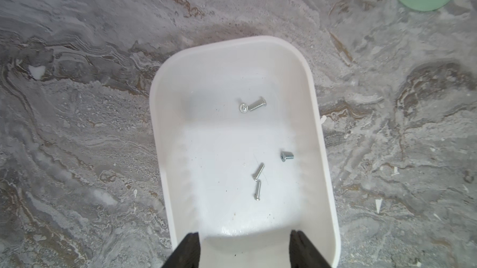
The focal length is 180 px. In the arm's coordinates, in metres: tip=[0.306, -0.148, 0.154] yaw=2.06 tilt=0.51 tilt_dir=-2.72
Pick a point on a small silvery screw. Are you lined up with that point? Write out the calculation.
Small silvery screw: at (258, 182)
Going straight down, the gripper lands at: (241, 182)
Offset right in the picture ≈ 0.022 m
Offset up in the picture ≈ -0.001 m
Picture right, in the arm's axes = (cos(yaw), sin(yaw)) = (cos(2.06), sin(2.06)) = (-0.470, 0.883)
Picture up, in the arm's axes = (-sin(yaw), cos(yaw)) = (-0.883, -0.470)
Move = offset right × picture right + offset up × picture up = 0.022 × (-0.470, 0.883) + (-0.001) × (-0.883, -0.470) = (-0.009, 0.020) m
Goal = tip + move = (0.306, -0.148) + (-0.009, 0.020) = (0.297, -0.128) m
Length of the move = √((-0.009)² + 0.020²) = 0.022 m
Lined up (within 0.02 m)? 0.022 ≥ 0.02, so no
